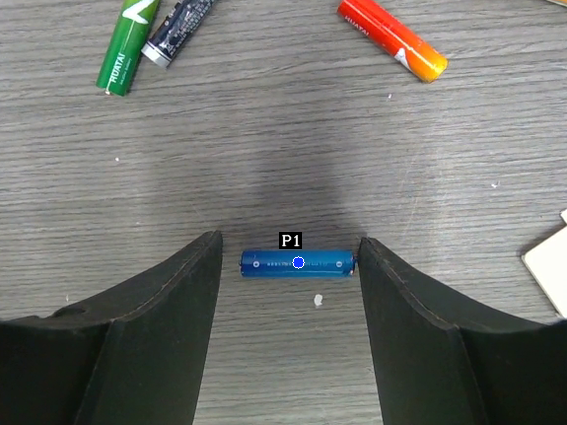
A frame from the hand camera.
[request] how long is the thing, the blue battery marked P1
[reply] It's about 0.043 meters long.
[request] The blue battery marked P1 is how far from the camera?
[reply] Looks like 0.143 meters.
